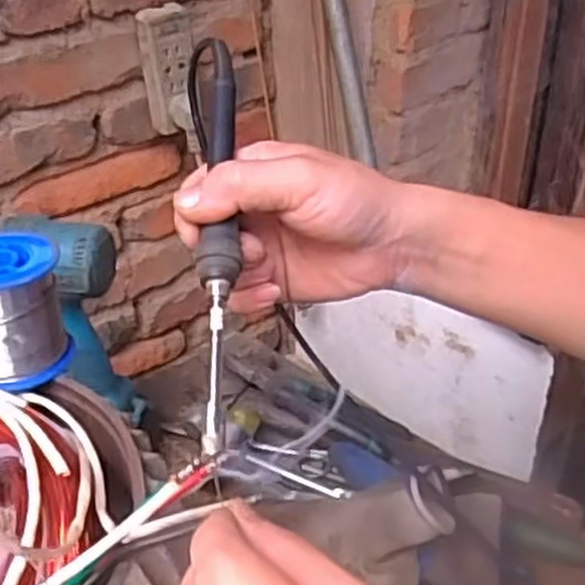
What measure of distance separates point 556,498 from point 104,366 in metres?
0.39

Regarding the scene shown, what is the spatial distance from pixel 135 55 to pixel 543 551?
0.64m

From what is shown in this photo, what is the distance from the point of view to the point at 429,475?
0.58 m

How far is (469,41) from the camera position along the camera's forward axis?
95.6cm

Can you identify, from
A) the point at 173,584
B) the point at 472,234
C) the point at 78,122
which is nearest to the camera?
the point at 173,584

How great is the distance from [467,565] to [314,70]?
62.3cm

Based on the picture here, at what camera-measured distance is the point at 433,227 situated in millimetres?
393

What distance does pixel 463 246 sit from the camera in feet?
1.31

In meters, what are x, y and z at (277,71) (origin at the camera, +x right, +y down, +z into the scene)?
(-0.019, -0.284, 1.002)

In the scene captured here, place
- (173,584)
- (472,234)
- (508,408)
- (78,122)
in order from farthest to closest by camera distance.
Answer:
(78,122), (508,408), (472,234), (173,584)

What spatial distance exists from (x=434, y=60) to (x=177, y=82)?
310mm

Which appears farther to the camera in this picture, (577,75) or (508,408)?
(577,75)

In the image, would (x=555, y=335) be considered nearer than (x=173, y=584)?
No

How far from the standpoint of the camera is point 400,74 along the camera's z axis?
0.88m

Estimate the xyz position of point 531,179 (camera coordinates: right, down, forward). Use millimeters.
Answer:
(324, -154, 1050)

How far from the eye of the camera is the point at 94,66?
0.82m

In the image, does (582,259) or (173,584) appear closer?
(173,584)

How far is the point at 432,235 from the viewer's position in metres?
0.39

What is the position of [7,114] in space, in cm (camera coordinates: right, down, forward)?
(-28.7, -18.0, 78.7)

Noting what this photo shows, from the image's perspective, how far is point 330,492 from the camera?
651 millimetres

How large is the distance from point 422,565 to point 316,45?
2.032 ft

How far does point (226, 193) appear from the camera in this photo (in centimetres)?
35.5

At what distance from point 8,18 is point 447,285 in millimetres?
553
